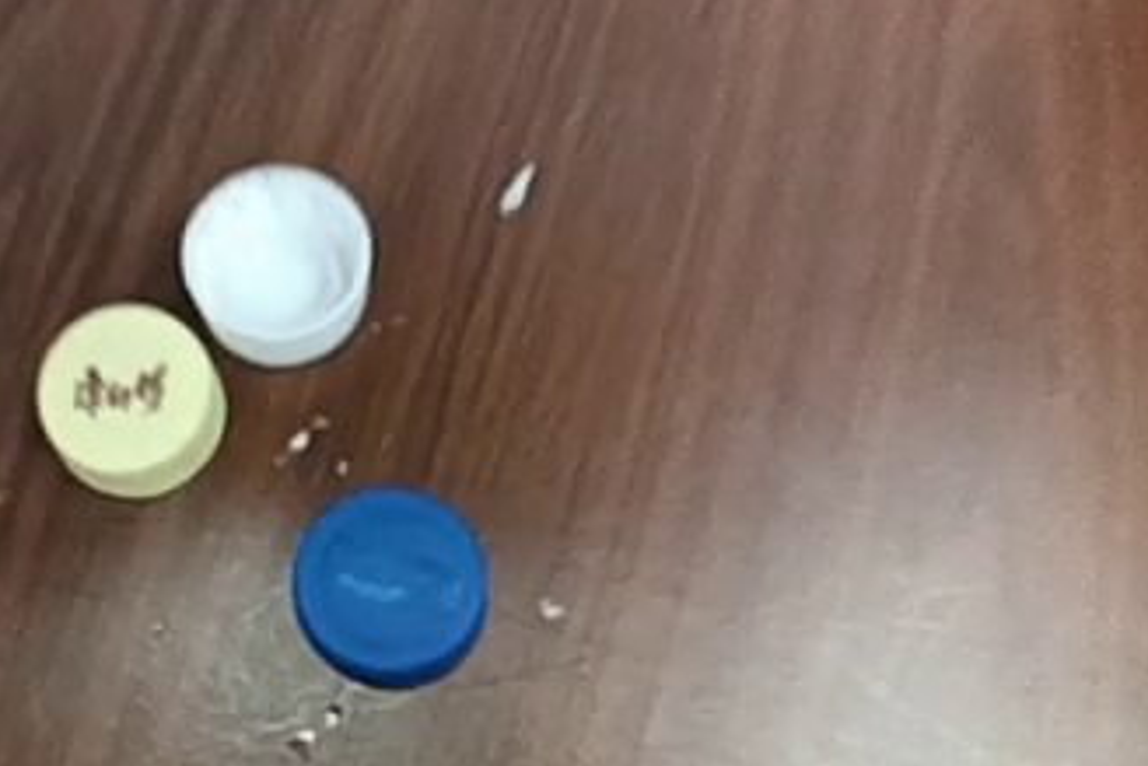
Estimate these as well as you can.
- Going by the picture, should the blue cap at (393, 571) be shifted right or left to make it more off-centre?
- Left.
- Should a centred tool travel towards or away from the left side of the frame to grab the blue cap at (393, 571)?
- Towards.
